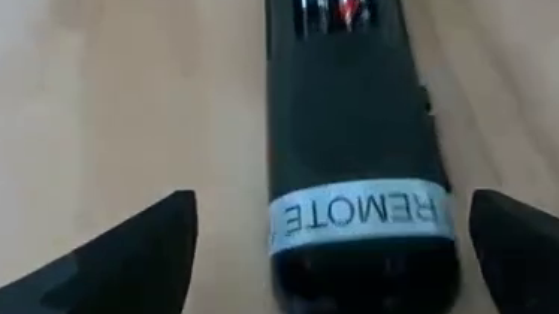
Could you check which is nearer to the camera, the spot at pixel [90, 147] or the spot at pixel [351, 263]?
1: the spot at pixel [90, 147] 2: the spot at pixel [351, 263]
2
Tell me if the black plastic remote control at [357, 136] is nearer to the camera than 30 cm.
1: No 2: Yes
2
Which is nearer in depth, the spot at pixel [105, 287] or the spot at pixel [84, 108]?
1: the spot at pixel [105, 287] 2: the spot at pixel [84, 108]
1
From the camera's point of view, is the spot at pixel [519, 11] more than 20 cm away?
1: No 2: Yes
1
